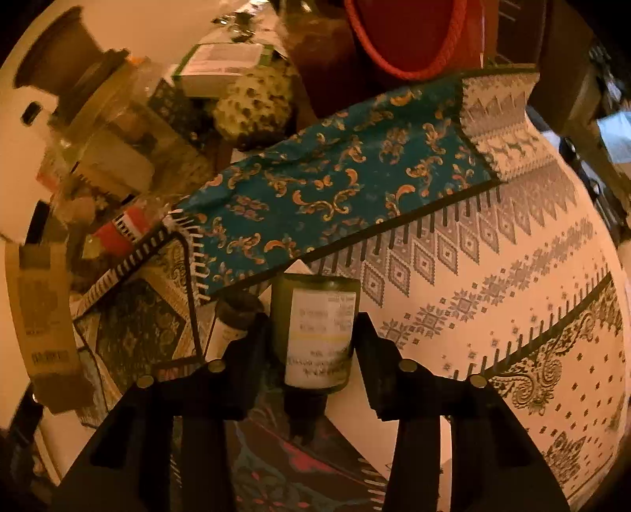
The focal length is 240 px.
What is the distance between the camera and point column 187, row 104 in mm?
186
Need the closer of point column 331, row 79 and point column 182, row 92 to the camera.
point column 331, row 79
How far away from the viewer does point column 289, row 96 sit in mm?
170
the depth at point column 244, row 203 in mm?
186
